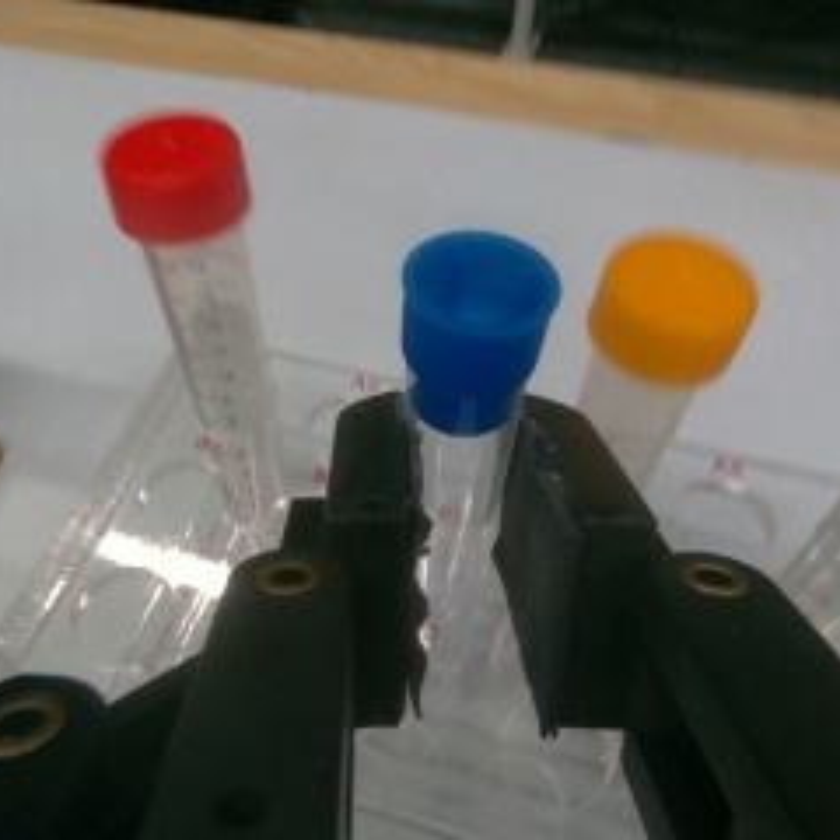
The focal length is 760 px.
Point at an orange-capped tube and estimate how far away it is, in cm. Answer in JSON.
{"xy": [659, 344], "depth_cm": 10.0}
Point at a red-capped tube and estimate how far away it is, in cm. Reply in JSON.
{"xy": [197, 264], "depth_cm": 11.9}
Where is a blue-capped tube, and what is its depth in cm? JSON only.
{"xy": [474, 376], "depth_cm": 6.8}
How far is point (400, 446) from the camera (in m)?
0.084
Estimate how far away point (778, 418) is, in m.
0.241
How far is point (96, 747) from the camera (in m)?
0.055
